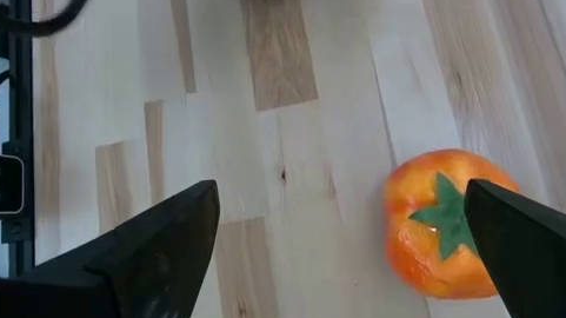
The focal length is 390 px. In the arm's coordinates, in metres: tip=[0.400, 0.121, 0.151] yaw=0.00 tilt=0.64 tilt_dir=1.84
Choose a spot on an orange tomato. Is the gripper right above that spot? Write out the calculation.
Orange tomato: at (444, 226)
Where the gripper would land: (368, 218)
Offset right in the image: about 0.039 m
Offset up in the image: about -0.007 m
Image right, in the arm's axes = (cos(yaw), sin(yaw)) = (cos(0.00), sin(0.00)) = (1.000, 0.000)
Image up, in the arm's axes = (-sin(yaw), cos(yaw)) = (0.000, 1.000)
Move = offset right * image right + offset up * image up = 0.039 * (1.000, 0.000) + (-0.007) * (0.000, 1.000) = (0.039, -0.007) m
Target = tip + move = (0.400, 0.121) + (0.039, -0.007) = (0.439, 0.114) m
Length of the move = sqrt(0.039^2 + (-0.007)^2) = 0.040 m
Lined up (within 0.02 m)? 0.040 >= 0.02, so no
